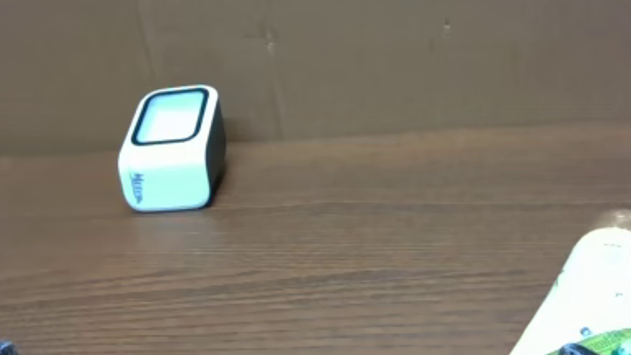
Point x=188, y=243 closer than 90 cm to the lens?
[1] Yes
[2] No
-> [1] Yes
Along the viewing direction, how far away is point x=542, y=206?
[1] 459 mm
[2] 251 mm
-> [1] 459 mm
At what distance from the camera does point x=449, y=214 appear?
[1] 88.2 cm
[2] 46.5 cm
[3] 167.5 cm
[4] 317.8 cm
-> [2] 46.5 cm
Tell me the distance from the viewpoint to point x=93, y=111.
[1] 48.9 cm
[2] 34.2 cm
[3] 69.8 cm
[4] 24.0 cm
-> [3] 69.8 cm
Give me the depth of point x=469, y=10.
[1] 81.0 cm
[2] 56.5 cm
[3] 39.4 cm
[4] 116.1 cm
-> [2] 56.5 cm
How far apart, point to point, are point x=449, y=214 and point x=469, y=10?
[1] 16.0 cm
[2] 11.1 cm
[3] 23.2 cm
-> [3] 23.2 cm
